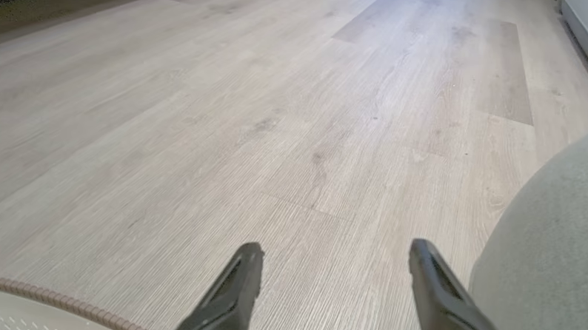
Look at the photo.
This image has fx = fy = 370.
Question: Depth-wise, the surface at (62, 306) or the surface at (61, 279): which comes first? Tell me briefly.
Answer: It looks like the surface at (62, 306) is nearer.

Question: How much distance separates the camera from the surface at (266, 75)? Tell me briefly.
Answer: Roughly 110.5 cm from the viewpoint.

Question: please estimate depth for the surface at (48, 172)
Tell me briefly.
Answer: Depth: 71.0 cm.

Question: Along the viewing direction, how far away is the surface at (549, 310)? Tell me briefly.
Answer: Approximately 20.4 cm.

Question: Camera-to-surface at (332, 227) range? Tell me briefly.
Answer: Depth: 62.5 cm.

